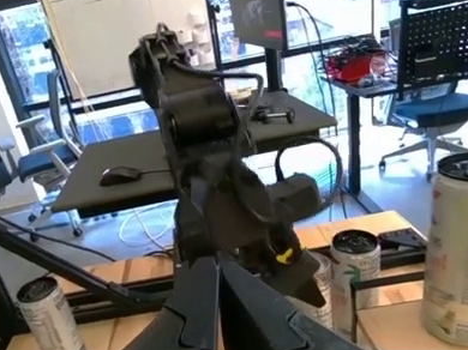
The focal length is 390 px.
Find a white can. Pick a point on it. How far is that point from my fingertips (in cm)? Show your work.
Where the fingertips would meet: at (226, 273), depth ≈ 10.9 cm
White can: at (43, 305), depth ≈ 50.0 cm
Ahead = object depth − fingertip depth = 50.0 − 10.9 = 39.1 cm
Right of the fingertips ≈ -19.8 cm
Down from the fingertips ≈ 10.8 cm
Total distance = √(ahead² + right² + down²) = √(39.1² + (-19.8)² + 10.8²) = 45.1 cm
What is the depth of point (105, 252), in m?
2.63
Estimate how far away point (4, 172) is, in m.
2.96
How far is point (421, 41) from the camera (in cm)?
193.8
